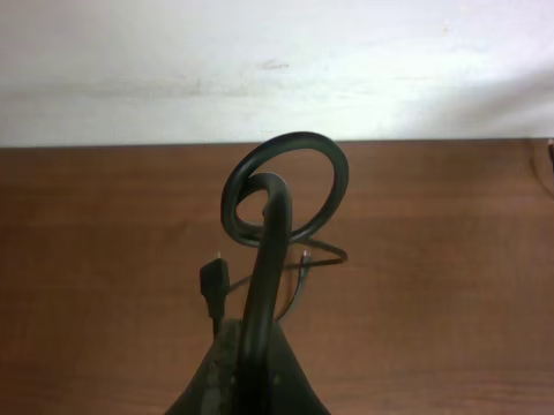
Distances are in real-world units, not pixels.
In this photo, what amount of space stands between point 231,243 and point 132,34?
1.054 ft

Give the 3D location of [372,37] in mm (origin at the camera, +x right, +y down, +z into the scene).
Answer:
(121, -218, 485)

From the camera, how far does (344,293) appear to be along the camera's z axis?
556 millimetres

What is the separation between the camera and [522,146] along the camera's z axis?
689 millimetres

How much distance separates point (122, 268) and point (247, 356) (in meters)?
0.542

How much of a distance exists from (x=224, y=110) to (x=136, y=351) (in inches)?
15.01

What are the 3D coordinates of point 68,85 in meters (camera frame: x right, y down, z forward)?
(-0.305, -0.178, 0.530)

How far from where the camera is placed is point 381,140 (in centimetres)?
68.4

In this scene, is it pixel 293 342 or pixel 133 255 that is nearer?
pixel 293 342

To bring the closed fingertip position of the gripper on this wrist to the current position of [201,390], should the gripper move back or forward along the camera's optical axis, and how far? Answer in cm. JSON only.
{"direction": "back", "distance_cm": 3.4}

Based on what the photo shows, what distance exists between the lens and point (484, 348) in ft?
1.734

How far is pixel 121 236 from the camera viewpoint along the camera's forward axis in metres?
0.582

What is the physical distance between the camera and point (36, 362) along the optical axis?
49.5cm

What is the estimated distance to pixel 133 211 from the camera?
1.976ft

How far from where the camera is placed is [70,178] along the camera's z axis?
626mm

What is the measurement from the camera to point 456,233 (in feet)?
1.992

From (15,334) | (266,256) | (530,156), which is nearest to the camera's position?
(266,256)

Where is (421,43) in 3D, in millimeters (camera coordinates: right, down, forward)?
(188, -215, 497)

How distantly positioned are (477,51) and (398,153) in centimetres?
20.3

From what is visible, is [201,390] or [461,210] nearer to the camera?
[201,390]

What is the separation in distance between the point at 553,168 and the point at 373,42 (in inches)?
16.67

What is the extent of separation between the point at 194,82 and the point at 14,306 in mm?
422

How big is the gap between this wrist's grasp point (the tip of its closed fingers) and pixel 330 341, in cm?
46.3

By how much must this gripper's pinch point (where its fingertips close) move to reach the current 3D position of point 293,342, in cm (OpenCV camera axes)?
(2.9, 15.5, 42.7)

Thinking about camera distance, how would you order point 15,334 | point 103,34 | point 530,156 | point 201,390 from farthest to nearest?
1. point 530,156
2. point 15,334
3. point 103,34
4. point 201,390

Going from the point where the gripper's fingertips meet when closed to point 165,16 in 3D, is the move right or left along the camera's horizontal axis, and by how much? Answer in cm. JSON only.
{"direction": "left", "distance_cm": 12.8}

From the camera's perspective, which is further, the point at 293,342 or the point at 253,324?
the point at 293,342
